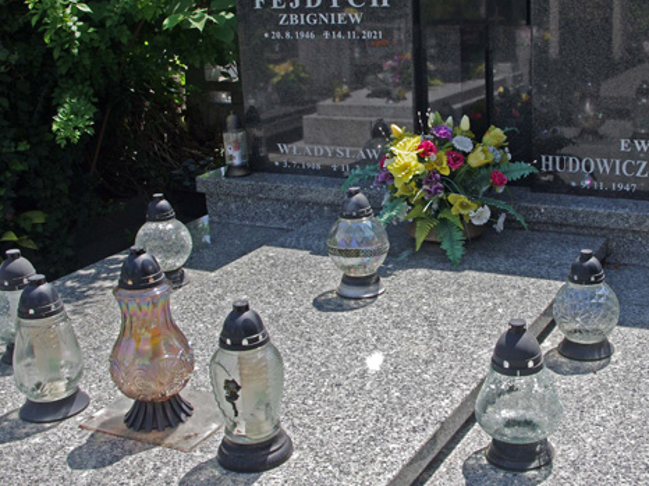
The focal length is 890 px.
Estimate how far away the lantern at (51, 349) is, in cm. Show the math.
Endpoints: (35, 274), (56, 421)
Physical size ≈ 31.6 cm
Size in the image = √((56 - 35)² + (421 - 274)²) = 148 px
Depth = focal length · physical size / size in the image = 890 · 31.6 / 148 = 190.0 cm
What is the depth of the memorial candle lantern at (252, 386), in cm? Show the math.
Endpoints: (241, 299), (257, 472)
Physical size ≈ 32.8 cm
Size in the image = √((257 - 241)² + (472 - 299)²) = 174 px
Depth = focal length · physical size / size in the image = 890 · 32.8 / 174 = 167.8 cm
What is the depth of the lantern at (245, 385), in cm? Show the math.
Endpoints: (241, 299), (256, 473)
Physical size ≈ 32.8 cm
Size in the image = √((256 - 241)² + (473 - 299)²) = 175 px
Depth = focal length · physical size / size in the image = 890 · 32.8 / 175 = 166.8 cm
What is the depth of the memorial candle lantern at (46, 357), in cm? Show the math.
Endpoints: (35, 275), (56, 421)
Physical size ≈ 31.5 cm
Size in the image = √((56 - 35)² + (421 - 275)²) = 148 px
Depth = focal length · physical size / size in the image = 890 · 31.5 / 148 = 189.4 cm
